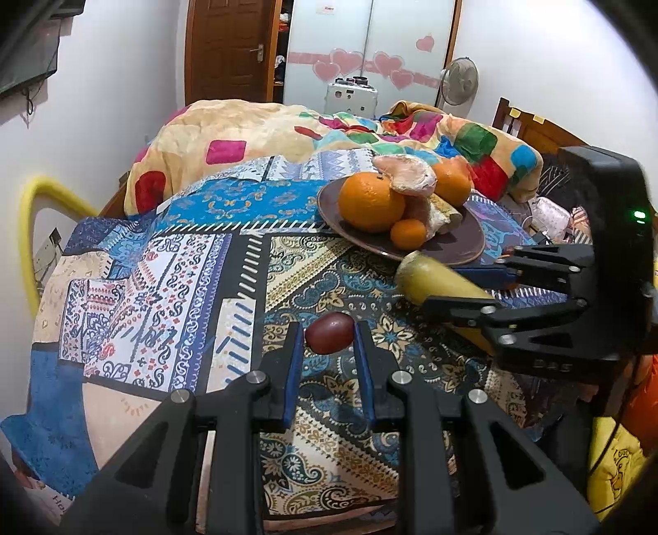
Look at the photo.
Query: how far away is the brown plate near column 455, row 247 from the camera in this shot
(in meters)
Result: About 0.248 meters from the camera.
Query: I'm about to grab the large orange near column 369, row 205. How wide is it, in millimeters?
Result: Something like 62 millimeters.
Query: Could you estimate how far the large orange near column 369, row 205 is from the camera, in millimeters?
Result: The camera is 218 millimeters from the large orange near column 369, row 205.
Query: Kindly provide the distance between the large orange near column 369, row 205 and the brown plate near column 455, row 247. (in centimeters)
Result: Roughly 11.0 centimeters in a straight line.
